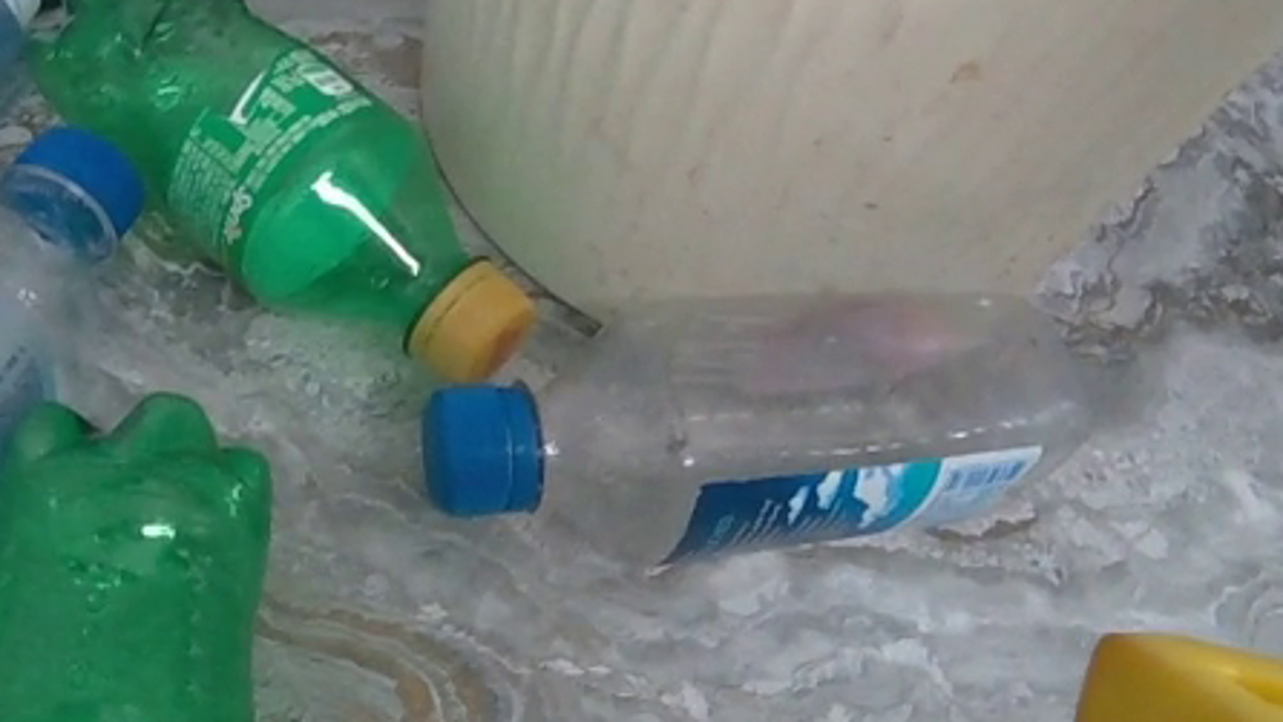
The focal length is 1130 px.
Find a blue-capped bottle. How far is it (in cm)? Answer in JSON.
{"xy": [723, 424], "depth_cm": 25.2}
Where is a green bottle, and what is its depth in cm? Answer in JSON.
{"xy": [283, 165], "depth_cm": 27.6}
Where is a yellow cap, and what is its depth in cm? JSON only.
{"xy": [481, 314], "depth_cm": 27.5}
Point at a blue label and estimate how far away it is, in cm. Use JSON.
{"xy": [781, 510], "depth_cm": 25.8}
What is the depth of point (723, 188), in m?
0.27
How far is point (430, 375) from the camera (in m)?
0.31
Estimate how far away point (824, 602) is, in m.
0.29
